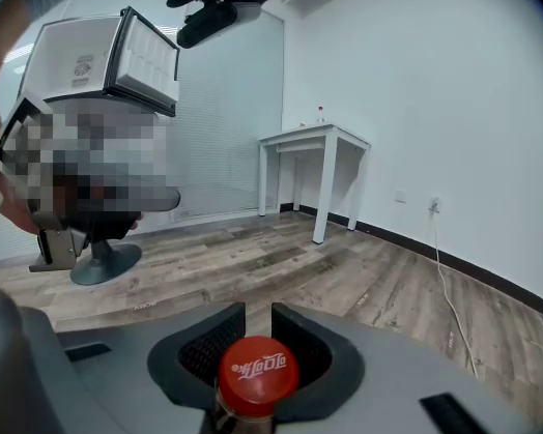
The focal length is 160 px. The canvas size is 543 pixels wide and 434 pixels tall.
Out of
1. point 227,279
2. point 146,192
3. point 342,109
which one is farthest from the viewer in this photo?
point 342,109

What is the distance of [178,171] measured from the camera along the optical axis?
1.084 meters

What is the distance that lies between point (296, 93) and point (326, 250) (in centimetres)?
166.8

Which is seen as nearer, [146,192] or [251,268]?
[146,192]

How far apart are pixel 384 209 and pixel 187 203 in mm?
1618

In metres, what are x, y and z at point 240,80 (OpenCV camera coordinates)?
(-0.258, -1.249, 1.153)

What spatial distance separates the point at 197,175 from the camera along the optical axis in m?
1.182

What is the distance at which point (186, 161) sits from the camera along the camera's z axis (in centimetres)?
109.8

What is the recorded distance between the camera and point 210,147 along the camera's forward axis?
1.188 meters

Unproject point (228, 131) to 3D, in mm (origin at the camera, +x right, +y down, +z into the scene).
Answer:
(-364, -749, 1236)

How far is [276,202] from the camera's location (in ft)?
5.790

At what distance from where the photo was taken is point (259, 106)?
133.9cm

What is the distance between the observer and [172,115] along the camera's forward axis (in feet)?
2.145

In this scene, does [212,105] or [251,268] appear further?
[212,105]

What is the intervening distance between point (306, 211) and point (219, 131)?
4.087ft

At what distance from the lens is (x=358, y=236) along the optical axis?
1203 mm

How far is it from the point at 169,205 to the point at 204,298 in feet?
1.605
